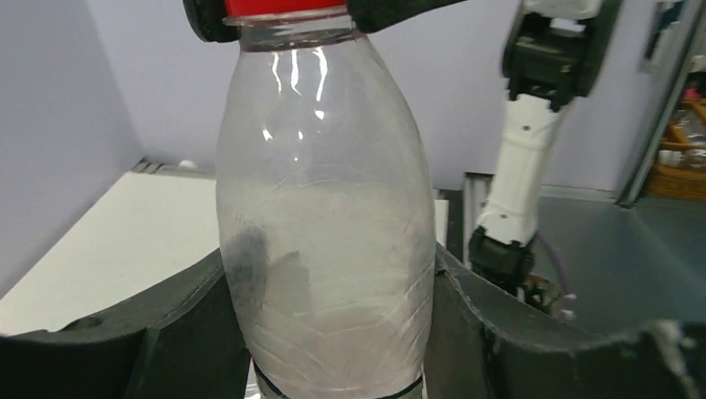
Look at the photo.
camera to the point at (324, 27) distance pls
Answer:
Roughly 3 inches.
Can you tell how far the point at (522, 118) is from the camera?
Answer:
Somewhere near 19 inches.
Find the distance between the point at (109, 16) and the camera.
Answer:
Around 34 inches.
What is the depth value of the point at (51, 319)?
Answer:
That's 27 inches.
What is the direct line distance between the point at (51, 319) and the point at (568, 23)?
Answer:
33 inches or so.
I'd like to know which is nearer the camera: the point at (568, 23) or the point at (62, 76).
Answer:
The point at (568, 23) sits closer.
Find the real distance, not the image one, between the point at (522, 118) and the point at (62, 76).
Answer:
Around 31 inches, point to point.
